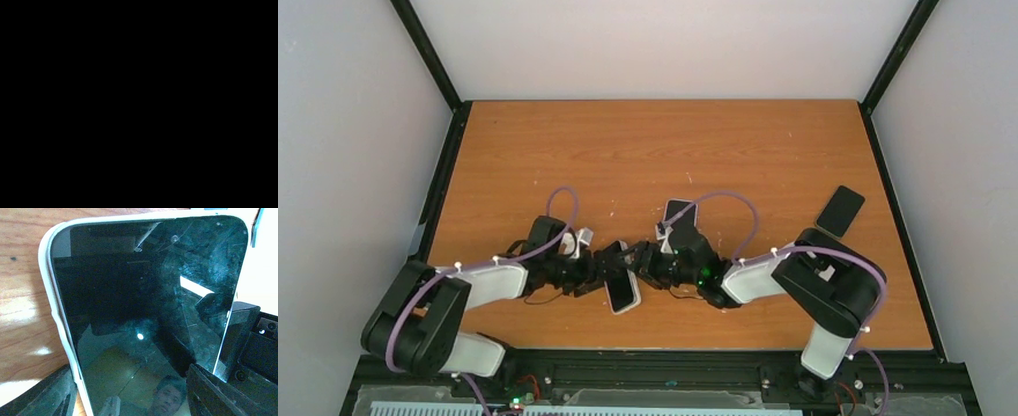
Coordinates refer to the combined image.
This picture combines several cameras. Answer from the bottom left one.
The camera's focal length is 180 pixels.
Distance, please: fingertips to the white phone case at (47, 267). 6.6 cm
